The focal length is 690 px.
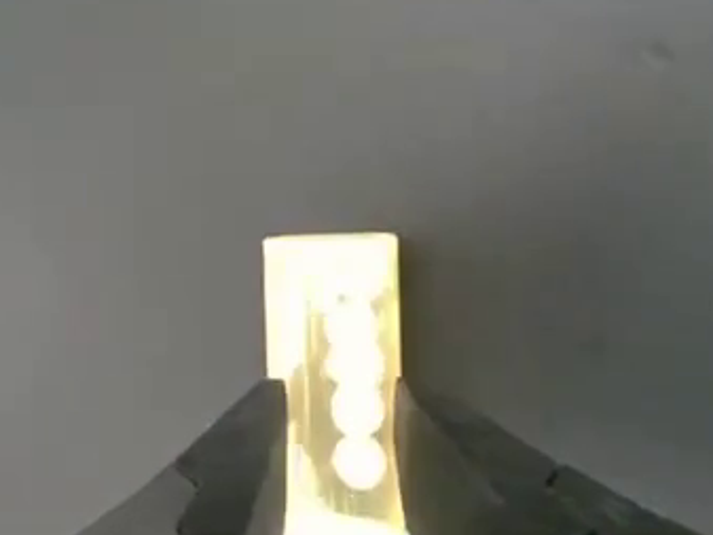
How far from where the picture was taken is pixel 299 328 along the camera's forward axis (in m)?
0.120

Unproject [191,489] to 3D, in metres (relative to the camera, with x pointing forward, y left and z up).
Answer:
(0.066, 0.016, -0.022)

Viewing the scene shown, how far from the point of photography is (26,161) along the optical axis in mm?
152

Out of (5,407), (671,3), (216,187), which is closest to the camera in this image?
(671,3)

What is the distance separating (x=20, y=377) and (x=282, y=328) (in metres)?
0.083

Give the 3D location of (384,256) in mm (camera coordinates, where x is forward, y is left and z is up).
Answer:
(122, -4, 2)

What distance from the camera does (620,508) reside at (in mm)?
67

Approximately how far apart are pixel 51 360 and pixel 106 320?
2.1 cm

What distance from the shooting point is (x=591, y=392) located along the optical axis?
0.118 m

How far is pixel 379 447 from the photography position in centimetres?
12.1

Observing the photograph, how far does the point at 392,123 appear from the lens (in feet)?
0.405

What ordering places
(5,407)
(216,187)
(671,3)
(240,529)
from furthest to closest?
(5,407) → (216,187) → (671,3) → (240,529)

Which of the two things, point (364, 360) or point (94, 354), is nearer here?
point (364, 360)

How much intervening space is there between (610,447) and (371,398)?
40 mm

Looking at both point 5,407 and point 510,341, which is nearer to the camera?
point 510,341

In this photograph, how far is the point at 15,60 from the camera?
0.149 m

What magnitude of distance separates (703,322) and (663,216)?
0.057 feet

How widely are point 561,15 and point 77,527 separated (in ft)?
0.504

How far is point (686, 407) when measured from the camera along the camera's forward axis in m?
0.113

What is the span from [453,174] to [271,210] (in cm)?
3.6

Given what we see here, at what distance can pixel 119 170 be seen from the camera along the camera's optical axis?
5.66 inches

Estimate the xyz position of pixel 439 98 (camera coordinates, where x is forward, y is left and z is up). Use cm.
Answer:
(12.0, -1.4, 2.9)

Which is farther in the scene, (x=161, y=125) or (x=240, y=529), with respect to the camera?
(x=161, y=125)
